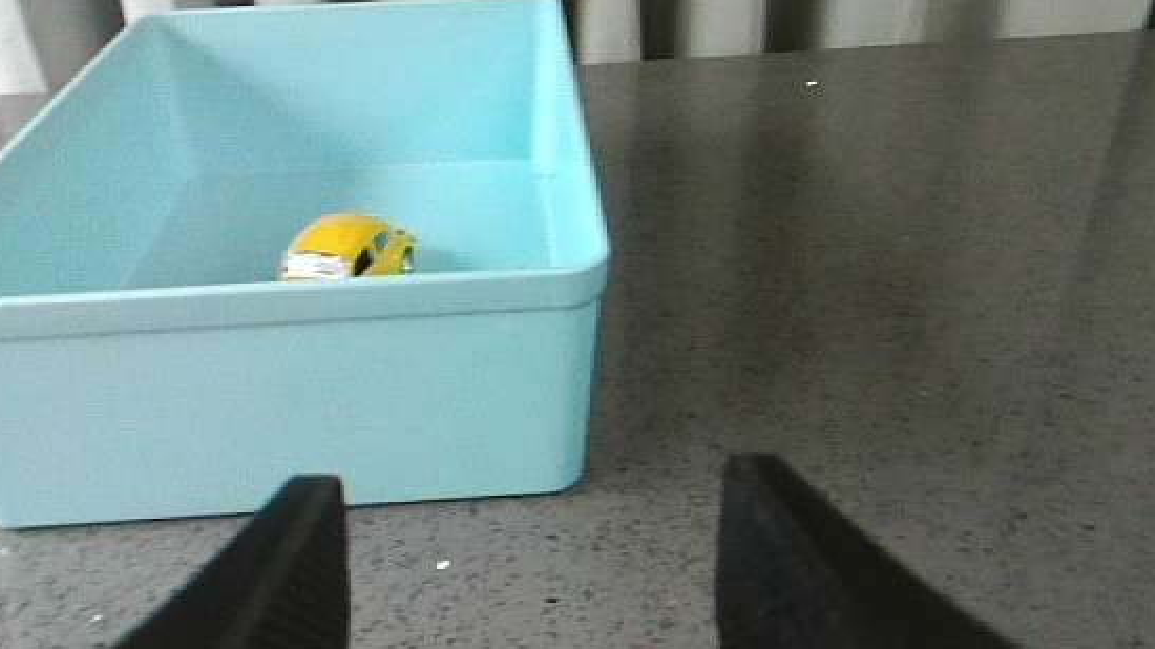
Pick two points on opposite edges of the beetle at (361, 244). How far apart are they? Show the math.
Physical size ≈ 6.2 cm
Edges: (289, 247), (415, 242)
Size in the image = √((415 - 289)² + (247 - 242)²) = 126 px
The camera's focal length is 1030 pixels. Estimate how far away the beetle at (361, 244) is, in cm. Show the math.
Depth = focal length × physical size / size in the image = 1030 × 6.2 / 126 = 50.7 cm
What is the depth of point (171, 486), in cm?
35.8
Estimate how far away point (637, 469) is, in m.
0.388
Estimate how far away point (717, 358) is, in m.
0.449
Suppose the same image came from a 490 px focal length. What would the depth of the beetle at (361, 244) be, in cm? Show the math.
Depth = focal length × physical size / size in the image = 490 × 6.2 / 126 = 24.1 cm
